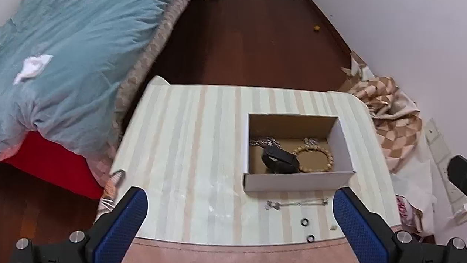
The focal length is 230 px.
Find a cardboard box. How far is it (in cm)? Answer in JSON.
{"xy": [289, 129], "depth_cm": 42.8}
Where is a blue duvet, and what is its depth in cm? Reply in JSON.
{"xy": [94, 15], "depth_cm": 60.3}
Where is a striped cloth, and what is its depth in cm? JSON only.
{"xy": [180, 147], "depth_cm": 43.5}
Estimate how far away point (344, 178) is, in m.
0.34
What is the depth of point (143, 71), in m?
0.66
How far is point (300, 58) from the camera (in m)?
1.42
